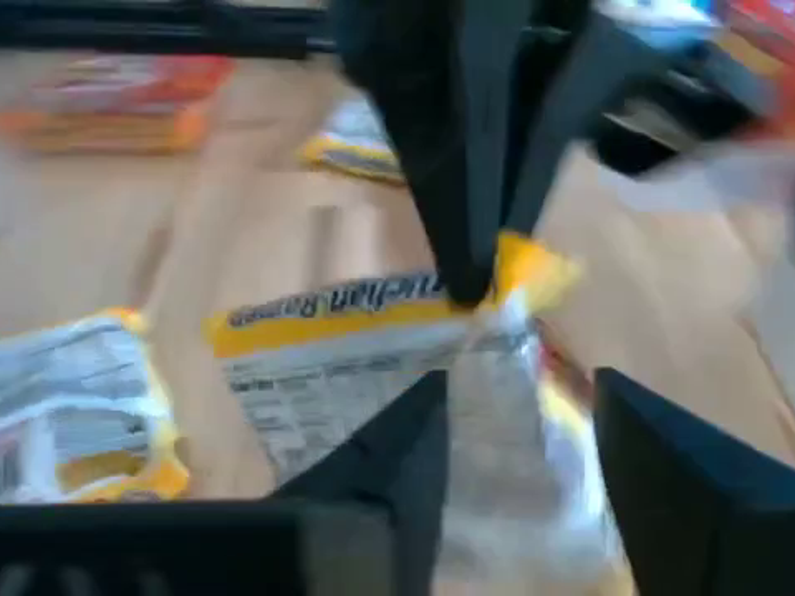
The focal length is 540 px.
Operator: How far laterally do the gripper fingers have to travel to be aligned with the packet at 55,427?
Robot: It's 19.0cm to the left.
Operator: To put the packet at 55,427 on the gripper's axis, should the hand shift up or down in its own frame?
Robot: Go down.
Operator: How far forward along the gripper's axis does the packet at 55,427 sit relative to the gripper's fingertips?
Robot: Something like 9.6cm.
